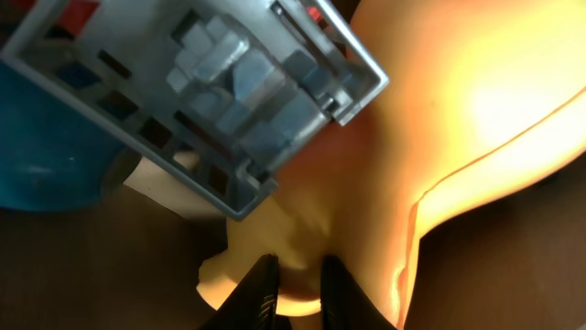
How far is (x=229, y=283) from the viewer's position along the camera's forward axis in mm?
107

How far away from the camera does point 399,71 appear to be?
6.9 centimetres

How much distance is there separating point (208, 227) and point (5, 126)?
95 mm

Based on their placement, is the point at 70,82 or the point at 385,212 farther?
the point at 385,212

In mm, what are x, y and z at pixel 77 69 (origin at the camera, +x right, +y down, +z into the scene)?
(-37, -16, 50)

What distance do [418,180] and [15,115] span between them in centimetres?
10.2

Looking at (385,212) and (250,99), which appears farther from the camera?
(385,212)

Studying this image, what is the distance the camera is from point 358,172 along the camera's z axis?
8.1 cm

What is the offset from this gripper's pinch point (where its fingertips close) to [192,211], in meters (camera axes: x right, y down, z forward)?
(-0.051, -0.011, 0.054)

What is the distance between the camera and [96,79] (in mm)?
52

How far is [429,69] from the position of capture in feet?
0.221

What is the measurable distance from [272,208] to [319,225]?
1.5 centimetres

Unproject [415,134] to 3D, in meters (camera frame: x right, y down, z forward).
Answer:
(0.029, -0.008, 0.073)

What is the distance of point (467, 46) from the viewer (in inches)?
2.53

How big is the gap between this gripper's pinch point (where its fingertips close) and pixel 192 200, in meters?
0.073

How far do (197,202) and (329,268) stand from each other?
87 mm

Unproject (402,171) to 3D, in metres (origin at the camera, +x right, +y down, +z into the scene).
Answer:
(0.028, 0.002, 0.077)

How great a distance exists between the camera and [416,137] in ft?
0.241

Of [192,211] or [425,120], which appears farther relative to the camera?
[192,211]

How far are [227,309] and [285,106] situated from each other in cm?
4.3

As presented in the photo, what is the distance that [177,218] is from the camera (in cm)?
14.9

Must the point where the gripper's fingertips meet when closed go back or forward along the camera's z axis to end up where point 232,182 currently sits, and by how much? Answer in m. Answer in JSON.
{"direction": "back", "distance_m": 0.037}

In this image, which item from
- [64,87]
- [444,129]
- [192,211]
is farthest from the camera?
[192,211]

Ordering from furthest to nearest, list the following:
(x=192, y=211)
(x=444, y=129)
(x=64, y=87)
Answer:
(x=192, y=211)
(x=444, y=129)
(x=64, y=87)

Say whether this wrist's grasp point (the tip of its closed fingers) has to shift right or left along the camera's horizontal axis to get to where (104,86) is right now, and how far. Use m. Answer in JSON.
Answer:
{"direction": "left", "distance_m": 0.033}

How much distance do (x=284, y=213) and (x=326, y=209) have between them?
13 millimetres

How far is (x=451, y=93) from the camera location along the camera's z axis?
0.068 meters
